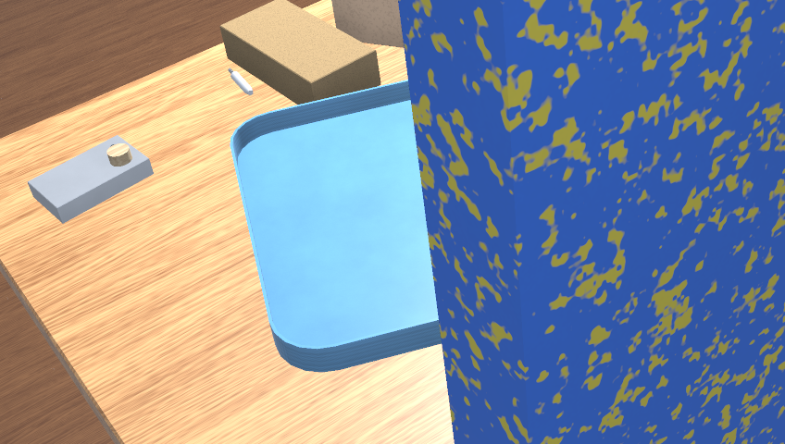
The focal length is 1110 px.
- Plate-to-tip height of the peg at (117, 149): 0.01 m
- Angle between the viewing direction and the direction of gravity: 51°
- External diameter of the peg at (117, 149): 0.02 m
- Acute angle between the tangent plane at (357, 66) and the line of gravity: 1°
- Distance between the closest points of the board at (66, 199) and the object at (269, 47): 0.15 m
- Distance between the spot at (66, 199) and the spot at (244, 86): 0.22 m
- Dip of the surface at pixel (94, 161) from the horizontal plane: 0°
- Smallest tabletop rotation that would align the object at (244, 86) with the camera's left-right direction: 61°
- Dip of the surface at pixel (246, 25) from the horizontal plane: 0°
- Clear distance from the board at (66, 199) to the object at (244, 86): 0.13 m
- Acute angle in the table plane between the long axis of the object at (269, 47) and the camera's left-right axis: 52°
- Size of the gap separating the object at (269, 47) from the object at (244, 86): 0.01 m
